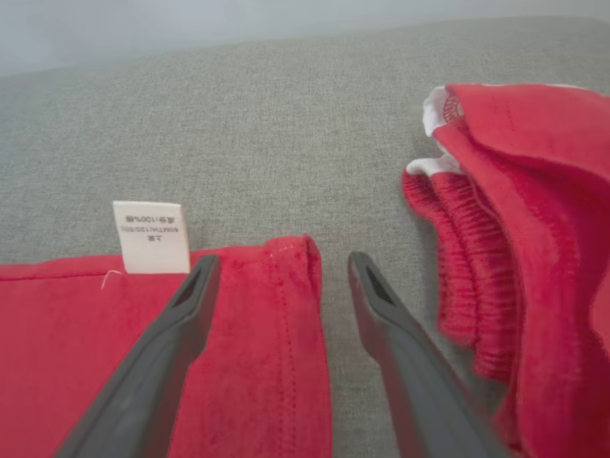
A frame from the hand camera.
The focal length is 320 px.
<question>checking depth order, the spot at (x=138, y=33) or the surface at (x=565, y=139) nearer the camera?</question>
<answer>The surface at (x=565, y=139)</answer>
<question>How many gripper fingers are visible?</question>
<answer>Two fingers</answer>
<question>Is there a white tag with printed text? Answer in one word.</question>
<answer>Yes</answer>
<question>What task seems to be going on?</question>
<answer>The gripper seems to be handling or folding red clothing.</answer>
